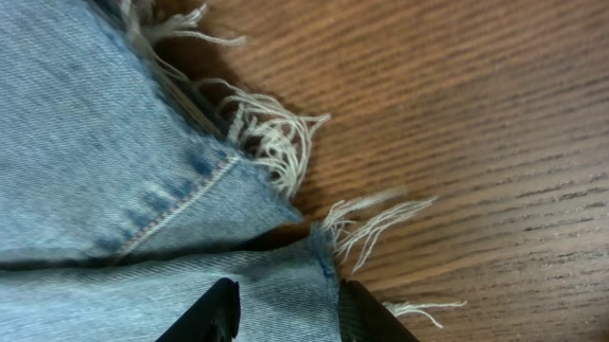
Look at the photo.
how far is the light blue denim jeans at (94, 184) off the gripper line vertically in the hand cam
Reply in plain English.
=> Nudge it 29 millimetres up.
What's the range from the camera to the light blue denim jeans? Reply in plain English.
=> It's roughly 93 millimetres from the lens.
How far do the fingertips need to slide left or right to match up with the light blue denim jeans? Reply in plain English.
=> For the light blue denim jeans: 52 millimetres to the left.
